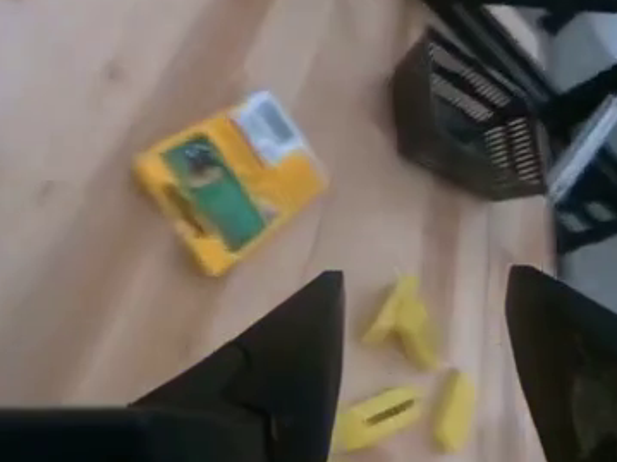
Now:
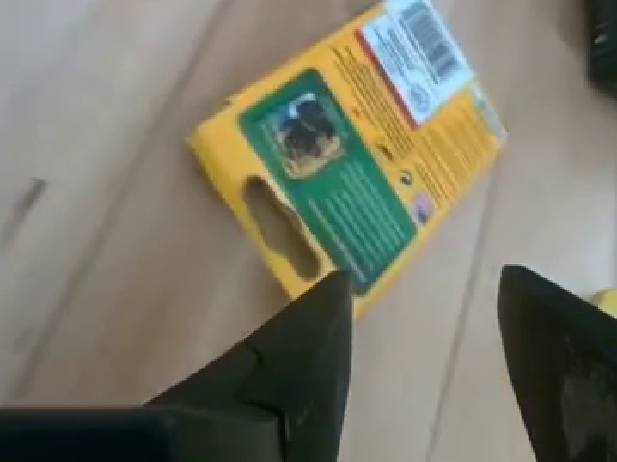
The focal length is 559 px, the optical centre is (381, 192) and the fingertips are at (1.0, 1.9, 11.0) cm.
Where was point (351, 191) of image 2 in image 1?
[226, 198]
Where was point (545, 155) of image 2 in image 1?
[366, 197]
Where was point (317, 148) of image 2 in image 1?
[205, 173]
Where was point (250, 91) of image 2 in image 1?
[166, 141]
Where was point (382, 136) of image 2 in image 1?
[245, 170]
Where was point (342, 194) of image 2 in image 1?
[220, 199]
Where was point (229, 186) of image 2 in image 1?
[155, 187]
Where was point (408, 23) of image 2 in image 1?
[261, 112]
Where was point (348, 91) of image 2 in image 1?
[224, 145]
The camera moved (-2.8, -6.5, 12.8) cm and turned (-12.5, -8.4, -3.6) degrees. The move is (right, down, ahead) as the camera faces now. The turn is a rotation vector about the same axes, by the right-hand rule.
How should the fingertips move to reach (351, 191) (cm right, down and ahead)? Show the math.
Match in image 1: (226, 198)
Lens distortion: small
Without the rotation = (226, 198) rotated by (12.5, 8.4, 3.6) degrees = (313, 69)
Shift in y = 69 - 191 = -122 px
Pixels from centre = 69 - 192 = -123 px
Depth = (focal length * move down - pixels from centre * move ahead) / shift = (559 * (-6.5) - (-123) * 12.8) / (-122) = (-3633.5 - (-1574.4)) / (-122) = -2059.1 / (-122) = 16.9 cm
Right of the camera = (x - centre x) * depth / focal length = (351 - 381) * 16.9 / 559 = -0.9 cm
Down from the camera = (y - centre y) * depth / focal length = (191 - 192) * 16.9 / 559 = 0.0 cm
Offset = (right, down, depth) - fingertips = (-0.9, 0.0, 16.9) - (1.0, 1.9, 11.0) = (-1.9, -1.9, 5.9) cm
Between the fingers? no
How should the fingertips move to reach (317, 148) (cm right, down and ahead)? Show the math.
Match in image 1: (205, 173)
Lens distortion: small
Without the rotation = (205, 173) rotated by (12.5, 8.4, 3.6) degrees = (293, 42)
Shift in y = 42 - 148 = -106 px
Pixels from centre = 42 - 192 = -150 px
Depth = (focal length * move down - pixels from centre * move ahead) / shift = (559 * (-6.5) - (-150) * 12.8) / (-106) = (-3633.5 - (-1920)) / (-106) = -1713.5 / (-106) = 16.2 cm
Right of the camera = (x - centre x) * depth / focal length = (317 - 381) * 16.2 / 559 = -1.9 cm
Down from the camera = (y - centre y) * depth / focal length = (148 - 192) * 16.2 / 559 = -1.3 cm
Offset = (right, down, depth) - fingertips = (-1.9, -1.3, 16.2) - (1.0, 1.9, 11.0) = (-2.9, -3.2, 5.2) cm
Between the fingers? no
